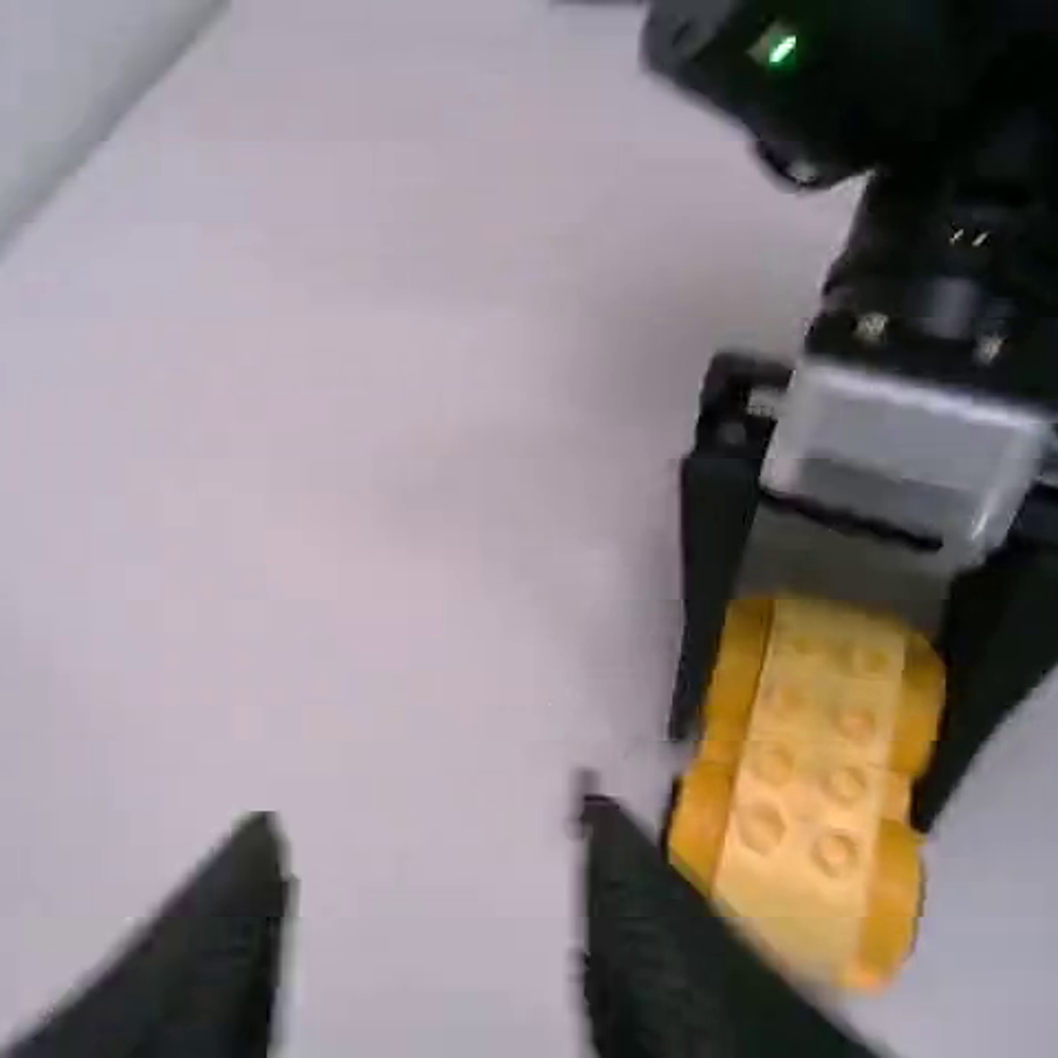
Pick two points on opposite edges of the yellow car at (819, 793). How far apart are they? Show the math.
Real size ≈ 5.5 cm
Edges: (682, 773), (909, 807)
Size in pixels = √((909 − 682)² + (807 − 773)²) = 230 px
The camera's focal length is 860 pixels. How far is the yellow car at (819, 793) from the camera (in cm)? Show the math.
Depth = focal length × real size ÷ size in pixels = 860 × 5.5 ÷ 230 = 20.6 cm
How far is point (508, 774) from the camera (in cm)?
25.5
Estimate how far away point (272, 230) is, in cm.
41.0
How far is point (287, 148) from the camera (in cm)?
44.2
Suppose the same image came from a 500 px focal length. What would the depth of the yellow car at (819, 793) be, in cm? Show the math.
Depth = focal length × real size ÷ size in pixels = 500 × 5.5 ÷ 230 = 12.0 cm
